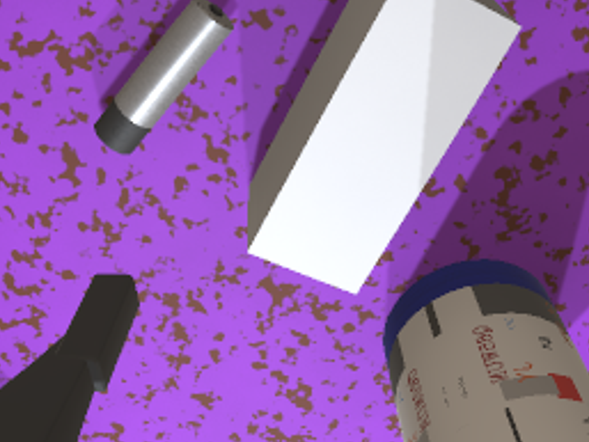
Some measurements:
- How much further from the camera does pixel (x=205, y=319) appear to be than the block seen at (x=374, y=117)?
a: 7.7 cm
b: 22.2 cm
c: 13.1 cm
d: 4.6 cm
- a
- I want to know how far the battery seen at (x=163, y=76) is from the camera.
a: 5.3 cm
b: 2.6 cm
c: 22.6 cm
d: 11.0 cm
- c
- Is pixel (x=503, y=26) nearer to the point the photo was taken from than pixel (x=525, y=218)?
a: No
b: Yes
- b
